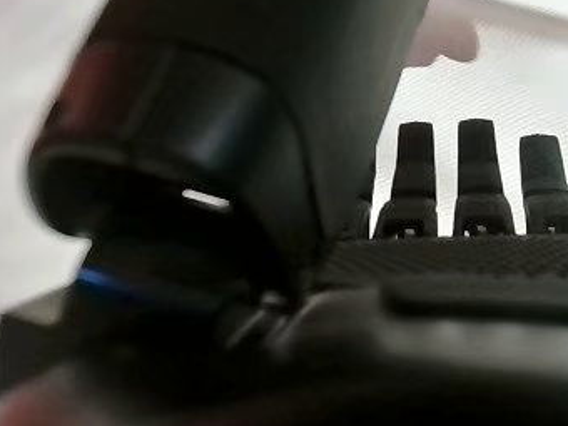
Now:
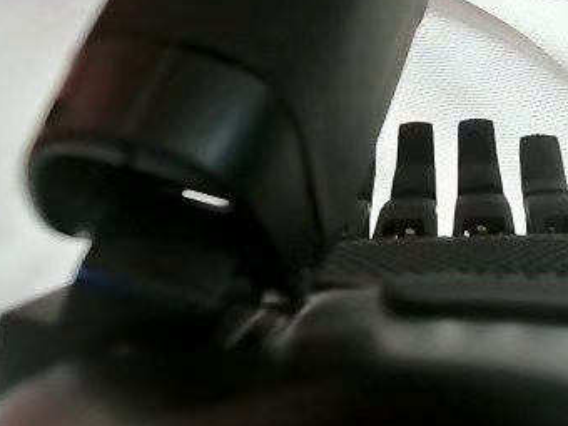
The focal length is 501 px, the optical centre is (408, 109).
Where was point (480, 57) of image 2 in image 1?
out of view
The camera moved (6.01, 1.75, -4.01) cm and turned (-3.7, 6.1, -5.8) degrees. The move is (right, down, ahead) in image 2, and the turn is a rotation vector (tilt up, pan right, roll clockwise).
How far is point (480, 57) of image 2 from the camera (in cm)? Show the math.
Same point in image 1: out of view, so can't triangulate
Estimated depth: about 35.7 cm
